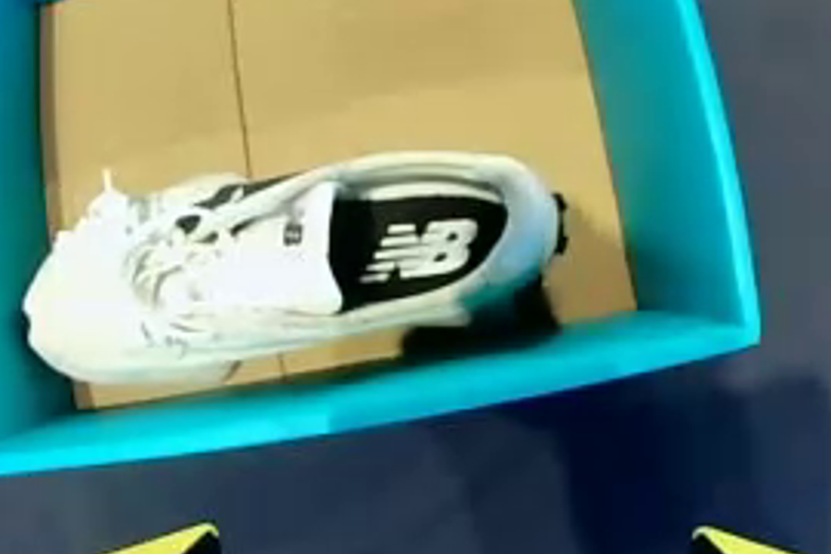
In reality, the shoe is 7.0 cm wide.
